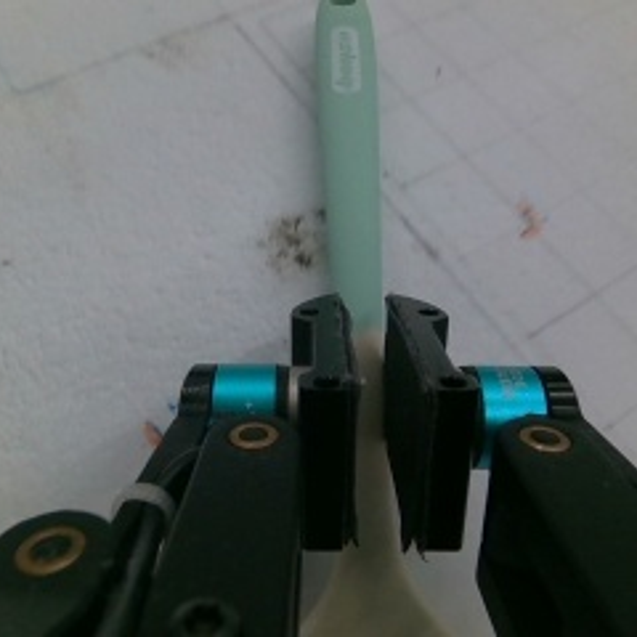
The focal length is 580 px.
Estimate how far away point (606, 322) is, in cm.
13.0
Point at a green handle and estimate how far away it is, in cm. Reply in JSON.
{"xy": [343, 62], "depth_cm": 14.8}
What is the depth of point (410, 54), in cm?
16.8
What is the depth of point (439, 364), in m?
0.082
